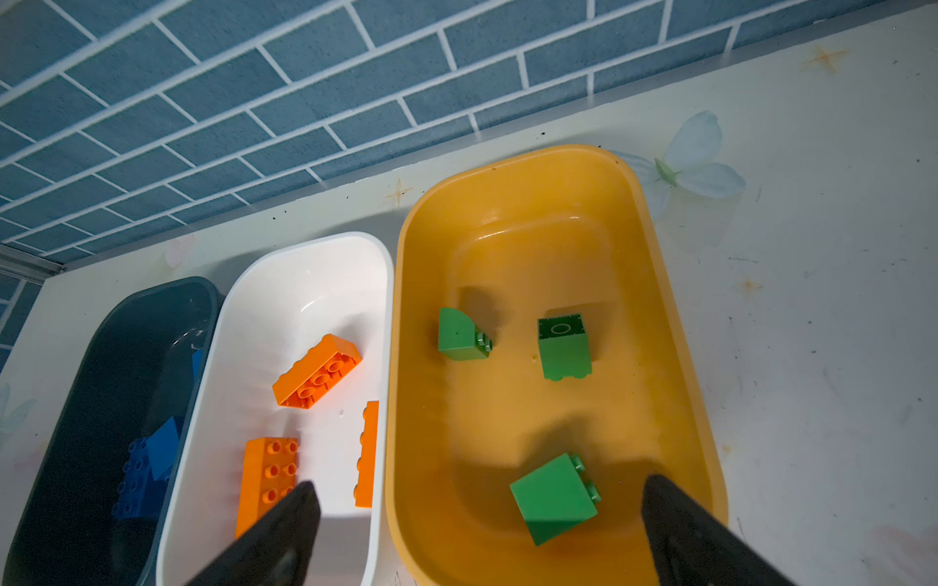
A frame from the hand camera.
If the lens is focused on the orange oblong plastic brick at [333, 357], should I tell the photographer to turn the focus nearer or farther to sharpen the green cube at [555, 499]? nearer
If the green cube at [555, 499] tows the orange oblong plastic brick at [333, 357] behind it, which way is the pair heading in the image, right or left? right
If the camera fired its flash, would the orange oblong plastic brick at [333, 357] catch less of that light than the green cube at [555, 499]? yes
If something is placed just left of the green cube at [555, 499] in the picture, is it on the side of the green cube at [555, 499] that faces the orange oblong plastic brick at [333, 357]? yes
Zoomed in at the bottom of this image and scrolling up, which of the orange oblong plastic brick at [333, 357] or the green cube at [555, 499] comes into view first? the green cube
